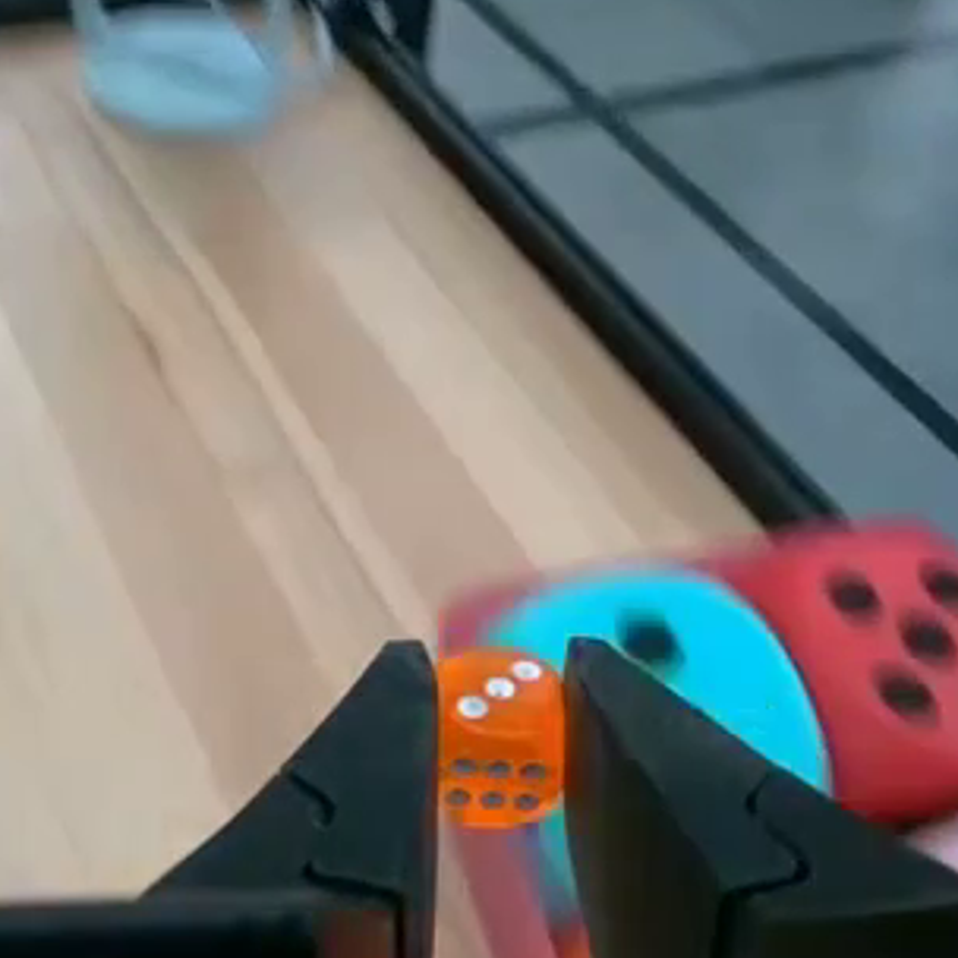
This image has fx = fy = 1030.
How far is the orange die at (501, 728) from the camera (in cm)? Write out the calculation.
Physical size ~ 1.8 cm
Endpoints: (501, 650), (501, 827)
Size in pixels = 827 - 650 = 177 px
Depth = focal length * physical size / size in pixels = 1030 * 1.8 / 177 = 10.5 cm
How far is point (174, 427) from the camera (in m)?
0.405
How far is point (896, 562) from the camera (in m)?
0.301
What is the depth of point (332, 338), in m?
0.449
